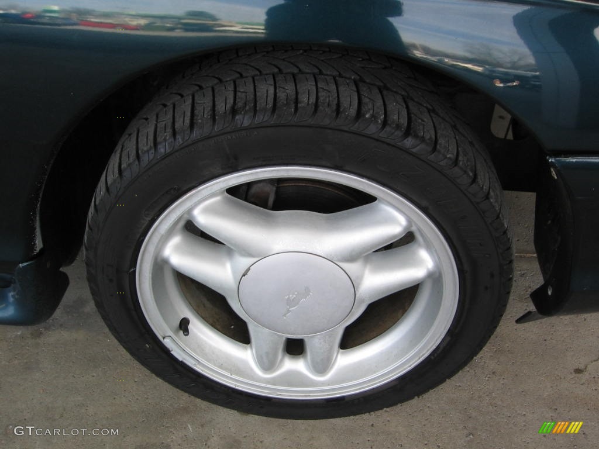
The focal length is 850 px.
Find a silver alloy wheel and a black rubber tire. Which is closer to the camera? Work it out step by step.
Silver alloy wheel: pixel (296, 286), depth ≈ 127.9 cm
Black rubber tire: pixel (300, 133), depth ≈ 114.5 cm
Compare the depths: 114.5 < 127.9
Closer: black rubber tire
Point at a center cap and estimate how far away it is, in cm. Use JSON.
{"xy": [296, 293], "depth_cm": 128.8}
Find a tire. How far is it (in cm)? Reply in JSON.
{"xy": [300, 235], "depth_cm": 125.4}
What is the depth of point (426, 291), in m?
1.346
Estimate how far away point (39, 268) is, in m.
1.330
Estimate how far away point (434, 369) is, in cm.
137.2
